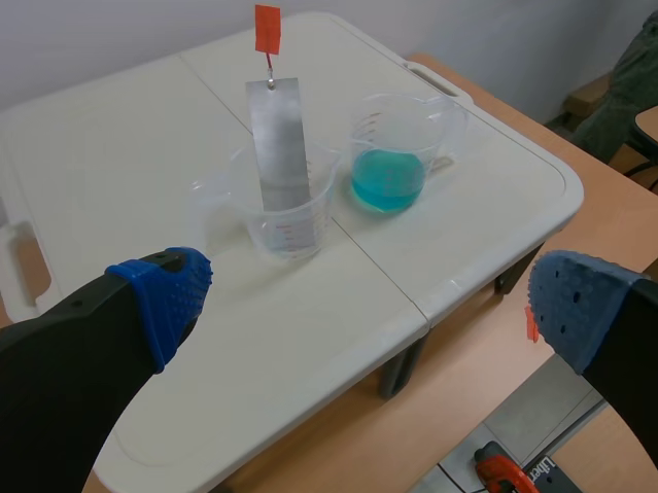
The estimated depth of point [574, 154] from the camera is 81.9cm.
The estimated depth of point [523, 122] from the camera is 87.0cm.
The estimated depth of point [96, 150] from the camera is 48.0cm.
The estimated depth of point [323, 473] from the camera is 47.6cm.
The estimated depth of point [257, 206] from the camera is 36.9cm.
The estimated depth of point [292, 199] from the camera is 37.4cm.
